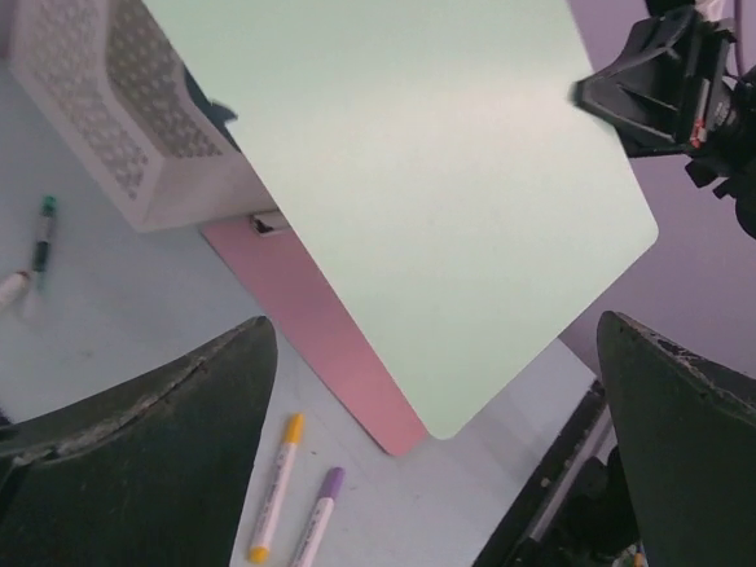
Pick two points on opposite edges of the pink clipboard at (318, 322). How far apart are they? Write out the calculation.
Physical size ~ 30.8 cm
Edge pixels: (237, 220), (415, 445)
Size in pixels = sqrt((415 - 237)**2 + (445 - 220)**2) = 287 px
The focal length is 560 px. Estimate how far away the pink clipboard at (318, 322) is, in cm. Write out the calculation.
Distance from the camera = focal length * physical size / size in pixels = 560 * 30.8 / 287 = 60.1 cm
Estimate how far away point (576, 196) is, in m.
0.346
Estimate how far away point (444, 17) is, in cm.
29.6
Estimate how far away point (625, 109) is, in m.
0.358
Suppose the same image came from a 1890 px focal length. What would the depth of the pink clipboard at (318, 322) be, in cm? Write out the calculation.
Distance from the camera = focal length * physical size / size in pixels = 1890 * 30.8 / 287 = 202.8 cm
